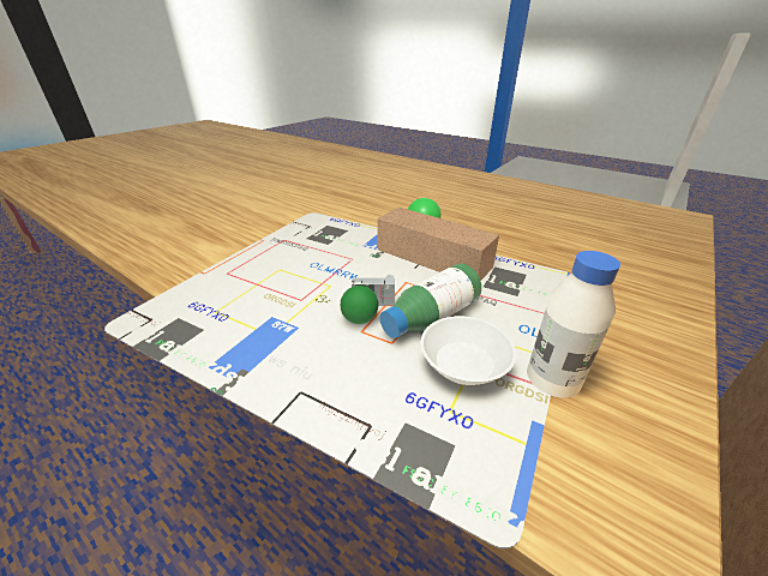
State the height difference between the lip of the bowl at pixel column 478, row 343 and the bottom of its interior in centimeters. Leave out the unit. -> 2.0
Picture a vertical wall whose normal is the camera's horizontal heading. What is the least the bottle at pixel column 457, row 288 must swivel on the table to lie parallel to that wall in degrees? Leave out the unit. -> 40
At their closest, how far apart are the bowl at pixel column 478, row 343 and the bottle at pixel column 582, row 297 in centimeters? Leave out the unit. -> 1.5
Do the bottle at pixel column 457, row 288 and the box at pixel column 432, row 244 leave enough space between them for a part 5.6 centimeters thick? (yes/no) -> no
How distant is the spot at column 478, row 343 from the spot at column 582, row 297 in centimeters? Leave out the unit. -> 12.1
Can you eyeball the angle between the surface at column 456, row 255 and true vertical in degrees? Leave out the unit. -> 0
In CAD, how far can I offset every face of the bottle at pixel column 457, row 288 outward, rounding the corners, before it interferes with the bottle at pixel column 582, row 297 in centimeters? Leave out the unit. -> 8.9
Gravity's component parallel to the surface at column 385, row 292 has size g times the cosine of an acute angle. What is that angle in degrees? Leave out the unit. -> 0
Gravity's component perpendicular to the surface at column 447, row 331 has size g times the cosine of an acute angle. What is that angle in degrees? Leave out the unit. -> 54
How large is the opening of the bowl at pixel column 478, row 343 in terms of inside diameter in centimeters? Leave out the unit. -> 8.3
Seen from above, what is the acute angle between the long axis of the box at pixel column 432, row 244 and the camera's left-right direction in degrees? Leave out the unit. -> 37
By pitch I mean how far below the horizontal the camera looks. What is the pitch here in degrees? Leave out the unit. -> 34
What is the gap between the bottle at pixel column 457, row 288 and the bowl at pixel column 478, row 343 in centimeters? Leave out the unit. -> 0.5
